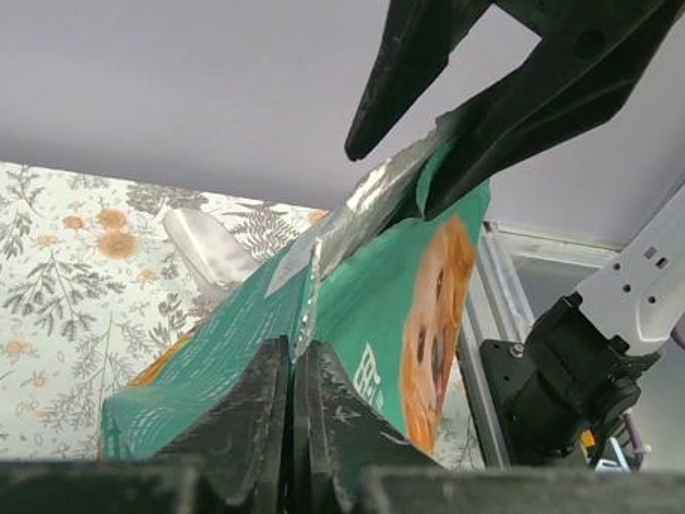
- What distance is point <335, 41> from the camera at?
- 0.668 meters
- Of point <41, 161> and point <567, 334>, which lies nearer to the camera?
- Point <567, 334>
- Say the depth of point <193, 104>.
- 0.699 meters
- depth of point <664, 75>
- 0.731 meters
